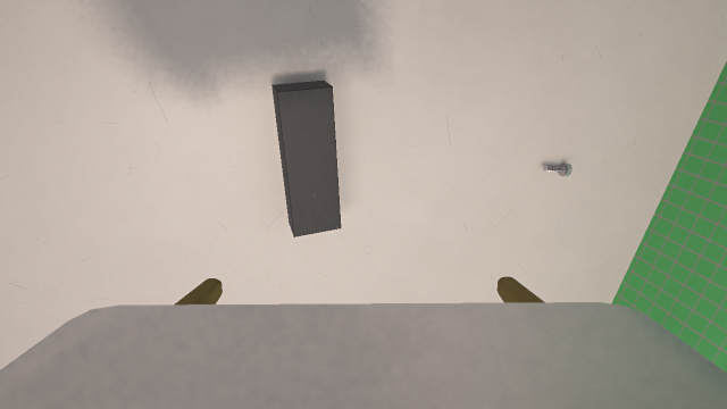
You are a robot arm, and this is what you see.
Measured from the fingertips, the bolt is 285 millimetres away.
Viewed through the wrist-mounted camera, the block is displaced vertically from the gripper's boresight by 32 millimetres up.
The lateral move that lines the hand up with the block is 33 millimetres to the left.
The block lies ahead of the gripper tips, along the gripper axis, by 135 millimetres.
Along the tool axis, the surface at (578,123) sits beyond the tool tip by 229 millimetres.
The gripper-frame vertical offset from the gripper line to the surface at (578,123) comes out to 49 millimetres up.
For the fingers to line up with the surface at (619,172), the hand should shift 249 millimetres to the right.
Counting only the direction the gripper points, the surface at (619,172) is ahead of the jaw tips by 260 millimetres.
